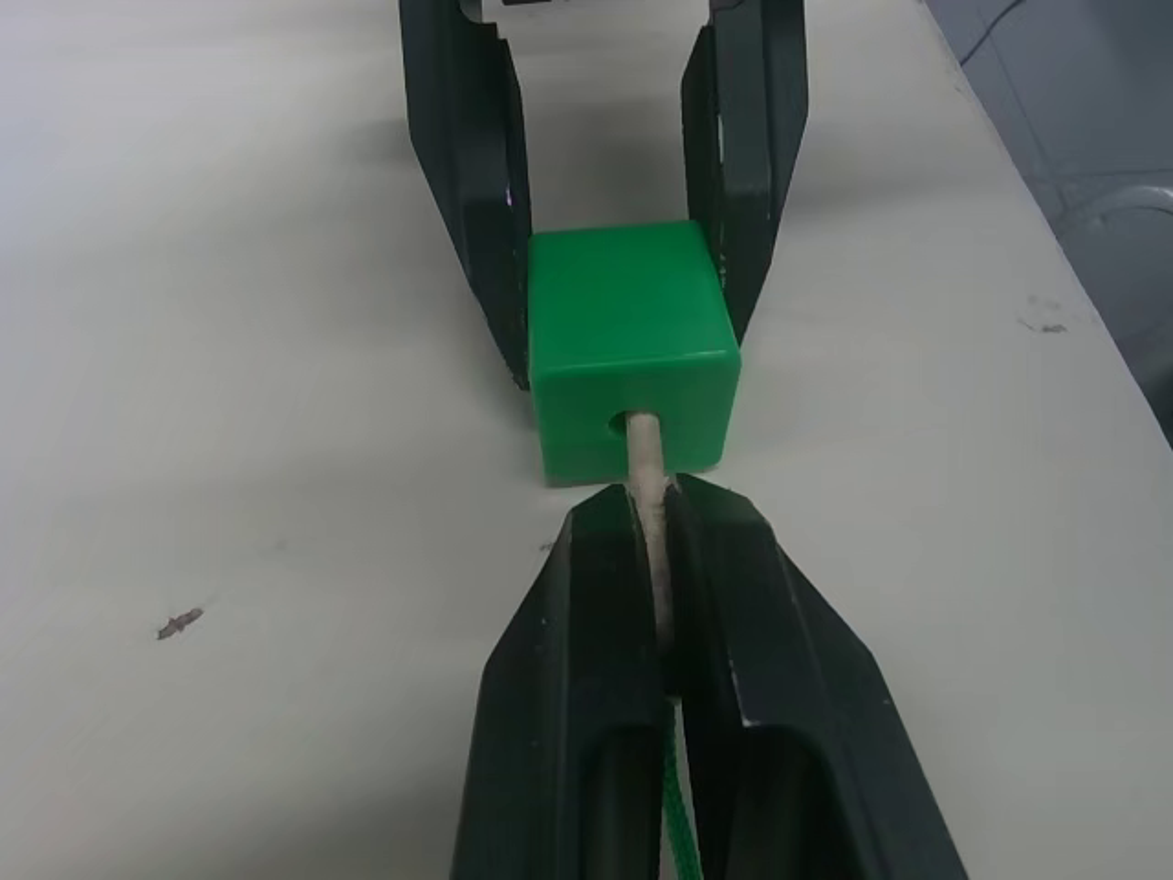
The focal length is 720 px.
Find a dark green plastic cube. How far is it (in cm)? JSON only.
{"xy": [627, 351], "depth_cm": 10.0}
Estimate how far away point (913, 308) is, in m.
0.135
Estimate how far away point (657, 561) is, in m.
0.094
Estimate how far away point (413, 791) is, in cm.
10.0
